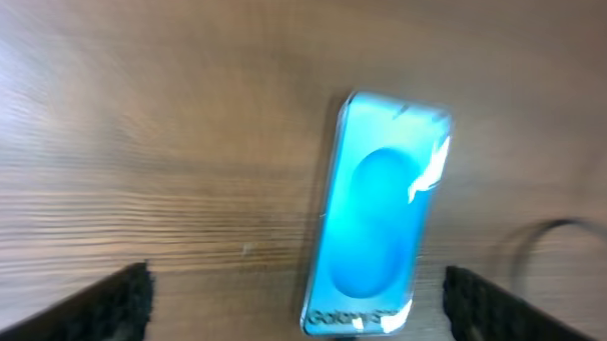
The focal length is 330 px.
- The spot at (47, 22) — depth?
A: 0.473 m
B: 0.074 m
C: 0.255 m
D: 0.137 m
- D: 0.137 m
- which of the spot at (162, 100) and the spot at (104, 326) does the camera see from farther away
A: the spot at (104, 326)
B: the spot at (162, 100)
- B: the spot at (162, 100)
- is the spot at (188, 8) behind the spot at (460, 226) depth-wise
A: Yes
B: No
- B: No
